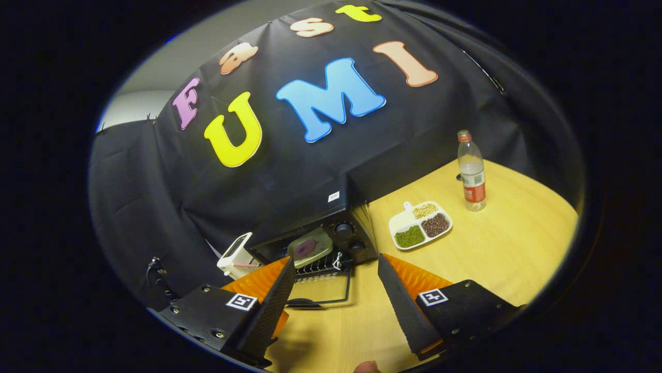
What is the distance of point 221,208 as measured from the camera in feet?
2.298

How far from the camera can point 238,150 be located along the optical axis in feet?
1.903

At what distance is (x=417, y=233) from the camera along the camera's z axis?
37.0 cm

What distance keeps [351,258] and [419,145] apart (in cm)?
47.5

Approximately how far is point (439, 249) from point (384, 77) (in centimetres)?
61.3

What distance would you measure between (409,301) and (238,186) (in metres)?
0.750

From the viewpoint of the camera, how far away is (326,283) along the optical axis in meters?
0.348

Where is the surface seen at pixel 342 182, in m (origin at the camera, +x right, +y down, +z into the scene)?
(0.028, -0.026, 0.487)

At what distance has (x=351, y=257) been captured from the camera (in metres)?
0.385

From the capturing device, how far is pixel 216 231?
2.406 feet

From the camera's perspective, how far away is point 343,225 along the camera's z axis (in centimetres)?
33.2

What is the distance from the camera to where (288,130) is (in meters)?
0.534

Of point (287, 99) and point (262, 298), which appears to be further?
point (287, 99)

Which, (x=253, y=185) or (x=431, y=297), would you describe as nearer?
(x=431, y=297)

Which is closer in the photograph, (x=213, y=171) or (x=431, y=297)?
(x=431, y=297)

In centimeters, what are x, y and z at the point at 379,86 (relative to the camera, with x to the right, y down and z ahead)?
(16.1, -40.2, 44.0)

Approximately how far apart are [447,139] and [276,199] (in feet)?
2.396
